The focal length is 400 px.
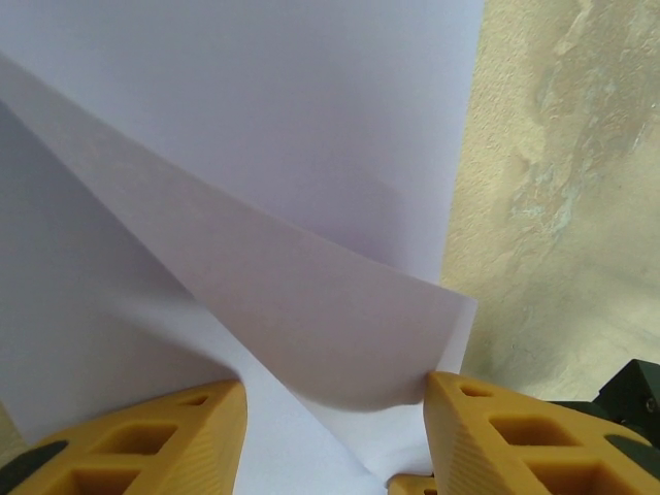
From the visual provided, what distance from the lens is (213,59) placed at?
0.062m

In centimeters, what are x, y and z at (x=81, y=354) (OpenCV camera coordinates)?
(-4.2, 1.9, 6.9)

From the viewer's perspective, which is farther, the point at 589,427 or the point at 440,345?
the point at 440,345

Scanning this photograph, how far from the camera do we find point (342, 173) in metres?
0.083

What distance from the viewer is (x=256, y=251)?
7.6 centimetres

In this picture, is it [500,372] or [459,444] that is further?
[500,372]

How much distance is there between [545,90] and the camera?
10.7cm

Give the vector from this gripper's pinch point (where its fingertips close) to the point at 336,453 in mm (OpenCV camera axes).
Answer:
(2, 28, 27)

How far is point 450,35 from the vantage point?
0.083m

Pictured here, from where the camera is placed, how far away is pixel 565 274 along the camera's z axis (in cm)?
16.3

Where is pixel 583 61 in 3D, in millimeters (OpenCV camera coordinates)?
(72, -51, 111)

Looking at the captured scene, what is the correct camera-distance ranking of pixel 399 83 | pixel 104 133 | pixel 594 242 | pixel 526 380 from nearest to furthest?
1. pixel 104 133
2. pixel 399 83
3. pixel 594 242
4. pixel 526 380

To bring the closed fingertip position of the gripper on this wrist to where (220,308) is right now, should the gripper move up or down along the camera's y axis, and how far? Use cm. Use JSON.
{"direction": "up", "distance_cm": 2.2}

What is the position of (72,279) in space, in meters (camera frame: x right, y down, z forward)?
(-0.041, 0.006, 0.064)

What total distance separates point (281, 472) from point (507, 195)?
4.05 inches

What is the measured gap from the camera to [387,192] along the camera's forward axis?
91 millimetres

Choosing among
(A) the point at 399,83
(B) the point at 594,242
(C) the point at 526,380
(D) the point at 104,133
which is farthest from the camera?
(C) the point at 526,380

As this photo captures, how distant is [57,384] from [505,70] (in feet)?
0.377

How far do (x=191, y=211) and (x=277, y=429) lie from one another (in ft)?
0.211

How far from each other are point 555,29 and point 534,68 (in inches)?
0.40

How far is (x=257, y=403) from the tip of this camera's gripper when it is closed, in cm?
1.7

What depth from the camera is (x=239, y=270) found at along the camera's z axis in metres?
0.076

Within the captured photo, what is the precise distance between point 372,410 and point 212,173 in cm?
7.0

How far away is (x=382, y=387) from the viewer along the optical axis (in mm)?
97

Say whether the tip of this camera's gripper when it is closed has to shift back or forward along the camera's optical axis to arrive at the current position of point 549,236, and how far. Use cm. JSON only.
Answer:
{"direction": "forward", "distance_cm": 4.8}

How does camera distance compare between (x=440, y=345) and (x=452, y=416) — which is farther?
(x=440, y=345)

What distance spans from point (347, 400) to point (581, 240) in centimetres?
12.0
